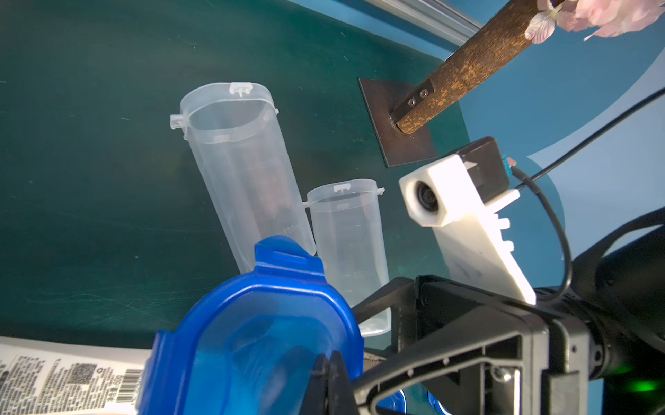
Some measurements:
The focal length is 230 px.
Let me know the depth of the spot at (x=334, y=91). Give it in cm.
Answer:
33.0 cm
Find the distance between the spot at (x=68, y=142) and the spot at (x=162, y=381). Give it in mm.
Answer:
205 mm
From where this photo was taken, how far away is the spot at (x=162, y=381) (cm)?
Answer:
7.9 cm
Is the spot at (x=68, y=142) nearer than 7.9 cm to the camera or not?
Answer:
no
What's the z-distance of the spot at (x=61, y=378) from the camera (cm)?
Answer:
13.8 cm
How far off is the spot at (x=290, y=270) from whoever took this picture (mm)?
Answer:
106 mm
